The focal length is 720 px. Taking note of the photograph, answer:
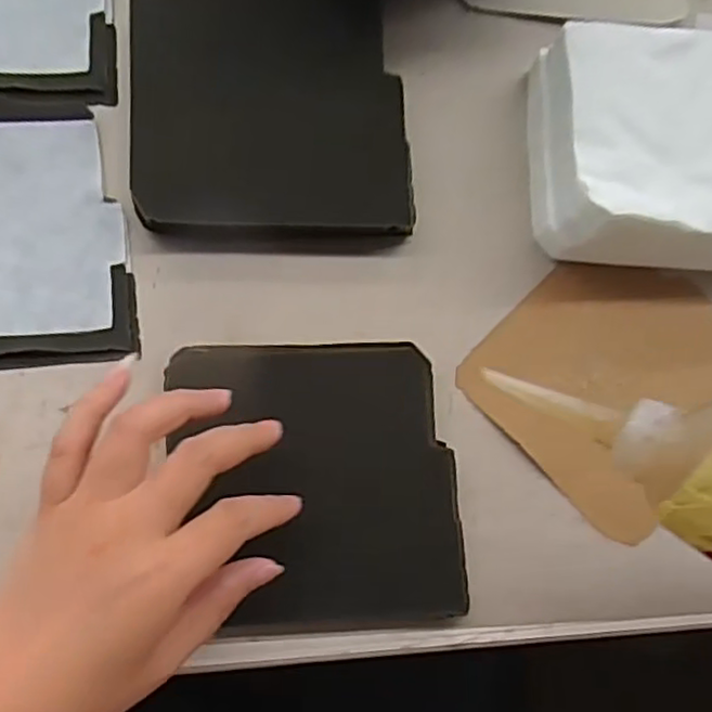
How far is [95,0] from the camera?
0.389 metres

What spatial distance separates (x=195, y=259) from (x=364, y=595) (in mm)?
188

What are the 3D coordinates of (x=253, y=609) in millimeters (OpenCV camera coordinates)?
(-50, 122, 328)

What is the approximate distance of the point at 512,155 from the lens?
41.9cm

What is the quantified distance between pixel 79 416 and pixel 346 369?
0.138 meters

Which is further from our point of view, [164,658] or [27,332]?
[27,332]

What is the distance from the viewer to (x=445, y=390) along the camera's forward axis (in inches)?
14.56

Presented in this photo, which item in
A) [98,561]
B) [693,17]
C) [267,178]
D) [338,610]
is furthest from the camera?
[693,17]

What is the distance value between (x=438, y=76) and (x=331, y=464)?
217 mm

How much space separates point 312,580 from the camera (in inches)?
13.33

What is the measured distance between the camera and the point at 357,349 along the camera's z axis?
0.363 metres

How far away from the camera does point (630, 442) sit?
27.9 cm

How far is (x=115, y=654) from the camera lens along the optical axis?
232 millimetres

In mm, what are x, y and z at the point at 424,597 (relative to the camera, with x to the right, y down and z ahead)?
(32, 116, 336)

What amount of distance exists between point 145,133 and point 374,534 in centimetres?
22.5

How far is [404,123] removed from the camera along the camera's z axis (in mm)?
405

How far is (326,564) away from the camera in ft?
1.122

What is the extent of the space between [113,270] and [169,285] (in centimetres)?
2.8

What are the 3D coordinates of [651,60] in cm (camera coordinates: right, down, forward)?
(13.9, -13.8, 39.6)

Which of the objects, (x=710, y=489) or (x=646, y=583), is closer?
(x=710, y=489)

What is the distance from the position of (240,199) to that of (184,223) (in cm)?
3.0

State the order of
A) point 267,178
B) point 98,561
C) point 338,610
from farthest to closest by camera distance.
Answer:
point 267,178 → point 338,610 → point 98,561

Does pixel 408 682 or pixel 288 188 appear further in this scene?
pixel 408 682
